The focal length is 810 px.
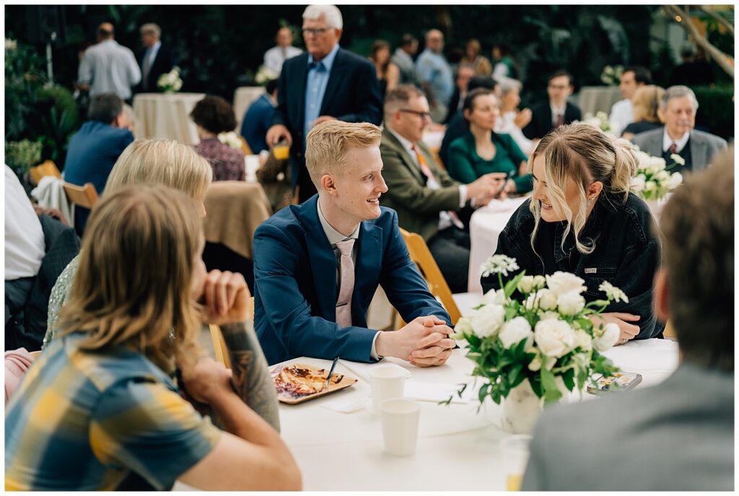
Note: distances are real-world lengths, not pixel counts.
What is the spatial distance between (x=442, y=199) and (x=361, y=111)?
781 millimetres

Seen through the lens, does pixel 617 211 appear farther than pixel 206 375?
Yes

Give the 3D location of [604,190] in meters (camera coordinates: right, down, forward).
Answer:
(0.71, -0.17, 2.47)

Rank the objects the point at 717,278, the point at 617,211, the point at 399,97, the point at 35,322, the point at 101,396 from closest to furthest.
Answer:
the point at 717,278
the point at 101,396
the point at 617,211
the point at 35,322
the point at 399,97

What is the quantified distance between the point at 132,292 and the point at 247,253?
3257 mm

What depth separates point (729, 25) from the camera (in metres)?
5.77

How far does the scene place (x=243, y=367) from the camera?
148 centimetres

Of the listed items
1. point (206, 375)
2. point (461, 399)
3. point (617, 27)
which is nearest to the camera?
point (206, 375)

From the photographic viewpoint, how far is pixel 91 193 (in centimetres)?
417

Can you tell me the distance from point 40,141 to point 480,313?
7254 mm

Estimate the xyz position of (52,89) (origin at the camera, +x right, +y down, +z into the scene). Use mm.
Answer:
(-3457, -1723, 8859)

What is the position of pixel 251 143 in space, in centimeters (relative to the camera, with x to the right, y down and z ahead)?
(-97, -86, 670)

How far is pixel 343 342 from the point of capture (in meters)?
2.10

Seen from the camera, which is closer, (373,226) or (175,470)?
(175,470)

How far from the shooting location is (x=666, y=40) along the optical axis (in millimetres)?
14117

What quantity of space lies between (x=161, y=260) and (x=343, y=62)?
11.9 ft

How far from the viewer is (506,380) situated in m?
1.56

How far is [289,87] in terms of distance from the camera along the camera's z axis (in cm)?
486

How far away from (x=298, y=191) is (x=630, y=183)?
2.80 metres

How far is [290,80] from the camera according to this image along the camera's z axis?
15.9ft

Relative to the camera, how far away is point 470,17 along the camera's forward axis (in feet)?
48.2

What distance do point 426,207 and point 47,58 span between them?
6457 mm
